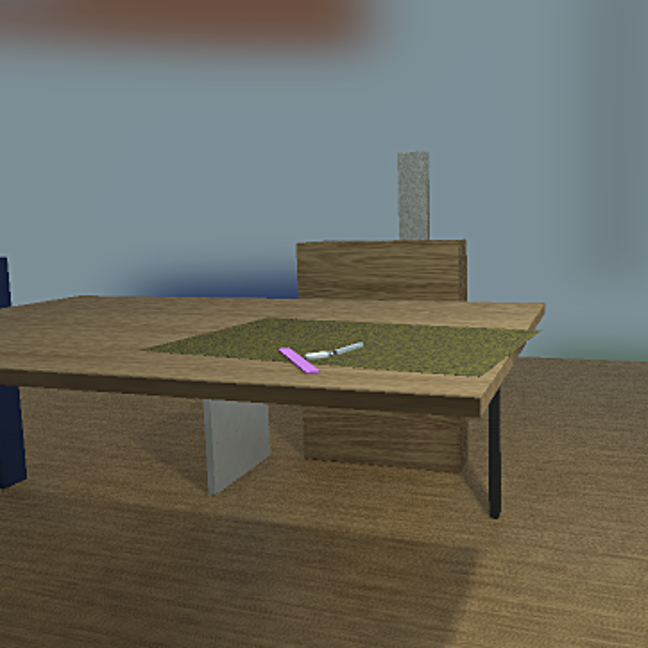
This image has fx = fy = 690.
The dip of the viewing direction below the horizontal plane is 9°.
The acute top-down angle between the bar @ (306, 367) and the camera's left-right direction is 74°.
